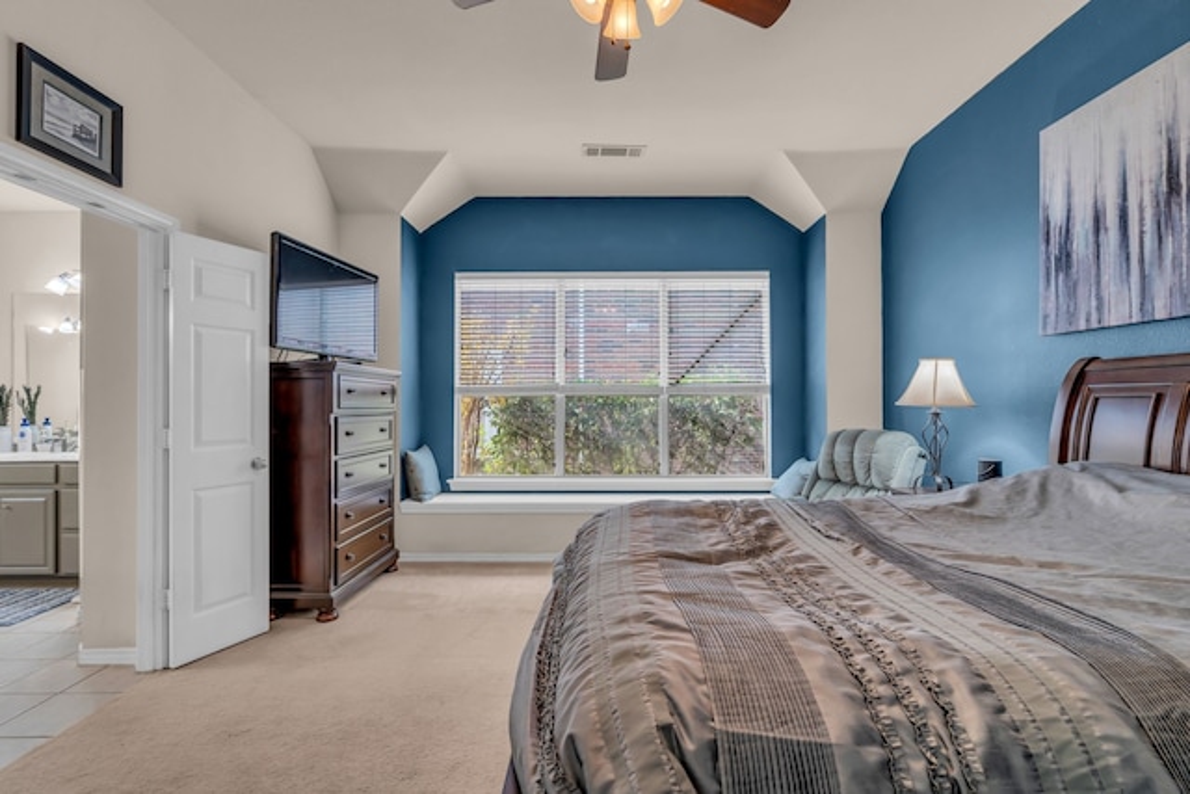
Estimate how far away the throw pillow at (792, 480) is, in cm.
449.2
